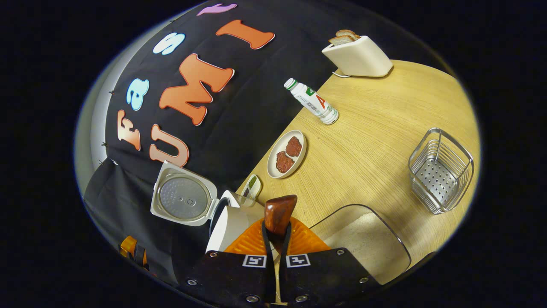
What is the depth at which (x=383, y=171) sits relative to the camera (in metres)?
0.20

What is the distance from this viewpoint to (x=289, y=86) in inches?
12.54

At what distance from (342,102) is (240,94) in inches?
18.17

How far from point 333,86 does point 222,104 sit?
0.53 meters

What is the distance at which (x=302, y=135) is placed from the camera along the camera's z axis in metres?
0.47

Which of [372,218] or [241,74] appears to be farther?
[241,74]

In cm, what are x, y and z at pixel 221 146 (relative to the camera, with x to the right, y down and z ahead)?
(-30.3, -6.5, 73.5)

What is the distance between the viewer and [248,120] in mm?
673

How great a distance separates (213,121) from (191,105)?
158 mm

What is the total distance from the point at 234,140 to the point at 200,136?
0.20m

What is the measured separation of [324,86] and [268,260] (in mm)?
722

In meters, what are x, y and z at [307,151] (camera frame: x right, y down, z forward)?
(0.111, -0.022, 0.451)

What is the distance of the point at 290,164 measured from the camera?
1.542 ft

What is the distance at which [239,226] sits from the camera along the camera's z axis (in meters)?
0.21

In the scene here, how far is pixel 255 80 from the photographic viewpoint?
556mm

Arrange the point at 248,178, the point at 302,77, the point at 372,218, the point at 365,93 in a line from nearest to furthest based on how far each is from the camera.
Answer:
the point at 372,218
the point at 365,93
the point at 302,77
the point at 248,178

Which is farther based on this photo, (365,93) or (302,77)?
(302,77)

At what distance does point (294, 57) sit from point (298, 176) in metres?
0.63

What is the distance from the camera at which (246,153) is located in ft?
2.58

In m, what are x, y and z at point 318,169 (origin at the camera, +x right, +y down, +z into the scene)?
(0.122, 0.040, 0.367)

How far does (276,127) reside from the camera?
72.1 cm

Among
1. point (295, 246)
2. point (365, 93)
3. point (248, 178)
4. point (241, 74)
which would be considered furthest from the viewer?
point (248, 178)

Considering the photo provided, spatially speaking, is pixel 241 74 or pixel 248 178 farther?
pixel 248 178
